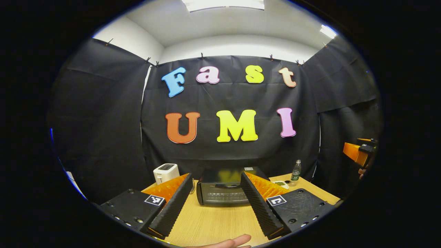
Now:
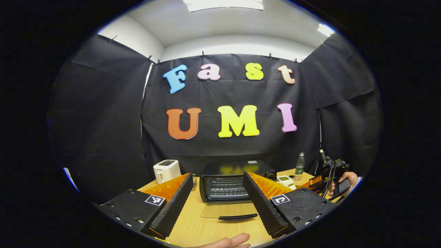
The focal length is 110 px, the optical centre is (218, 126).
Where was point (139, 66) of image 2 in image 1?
[137, 69]
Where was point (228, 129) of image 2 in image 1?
[226, 134]
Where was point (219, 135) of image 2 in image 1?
[218, 139]
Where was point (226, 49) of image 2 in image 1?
[226, 50]
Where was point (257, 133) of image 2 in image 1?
[256, 138]
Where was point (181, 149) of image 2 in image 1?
[180, 153]
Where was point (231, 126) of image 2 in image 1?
[230, 131]
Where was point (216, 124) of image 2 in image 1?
[215, 129]
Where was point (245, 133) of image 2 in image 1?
[244, 138]
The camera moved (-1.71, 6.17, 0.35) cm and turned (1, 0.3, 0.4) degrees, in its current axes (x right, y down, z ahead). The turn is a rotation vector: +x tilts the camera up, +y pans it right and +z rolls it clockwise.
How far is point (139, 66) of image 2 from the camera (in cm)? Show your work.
Same point in image 1: (137, 69)
Lens distortion: too large to triangulate
Estimated depth ≈ 83.0 cm
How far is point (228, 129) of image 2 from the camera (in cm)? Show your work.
Same point in image 1: (226, 134)
Lens distortion: small
Without the rotation = (226, 134) rotated by (-1, -0.3, -0.4) degrees = (225, 136)
Parallax in y = 136 - 129 = 7 px, too small to triangulate
Estimated depth ≈ 91.0 cm
